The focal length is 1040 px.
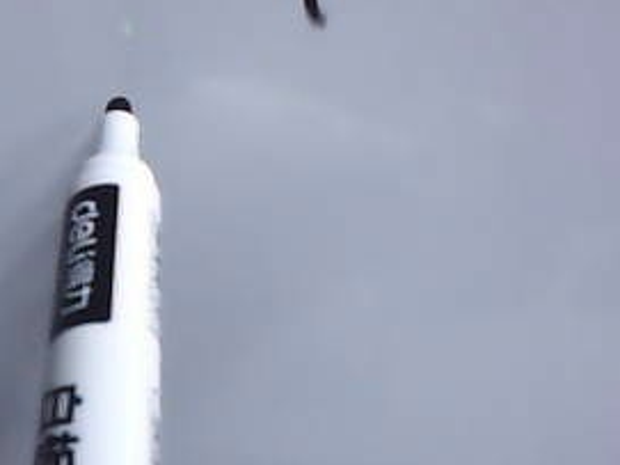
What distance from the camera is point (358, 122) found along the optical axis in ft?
0.589

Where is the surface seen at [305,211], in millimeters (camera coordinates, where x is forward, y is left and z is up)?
(186, 1, 4)

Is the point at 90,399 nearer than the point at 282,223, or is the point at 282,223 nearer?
the point at 90,399

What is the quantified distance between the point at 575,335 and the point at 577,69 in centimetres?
4.5

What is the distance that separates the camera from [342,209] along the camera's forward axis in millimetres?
185

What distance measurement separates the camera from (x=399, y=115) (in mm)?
178

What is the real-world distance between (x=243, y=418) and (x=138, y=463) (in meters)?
0.089

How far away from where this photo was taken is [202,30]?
7.06 inches

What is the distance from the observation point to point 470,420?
193 mm

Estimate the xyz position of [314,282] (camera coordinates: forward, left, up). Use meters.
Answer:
(0.190, -0.001, -0.009)

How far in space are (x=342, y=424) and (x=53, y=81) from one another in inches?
3.31

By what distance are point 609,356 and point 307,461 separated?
0.193 ft

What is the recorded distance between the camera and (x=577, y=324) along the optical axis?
0.183 metres

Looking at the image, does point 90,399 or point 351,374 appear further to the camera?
point 351,374

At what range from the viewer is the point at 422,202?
182 millimetres

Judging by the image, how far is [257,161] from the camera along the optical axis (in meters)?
0.185

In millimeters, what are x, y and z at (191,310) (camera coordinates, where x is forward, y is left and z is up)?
(196, 22, -15)

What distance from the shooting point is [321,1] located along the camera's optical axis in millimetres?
174

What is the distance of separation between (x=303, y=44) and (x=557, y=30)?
0.040 metres

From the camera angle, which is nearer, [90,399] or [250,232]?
[90,399]

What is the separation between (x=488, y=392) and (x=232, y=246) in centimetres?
5.3
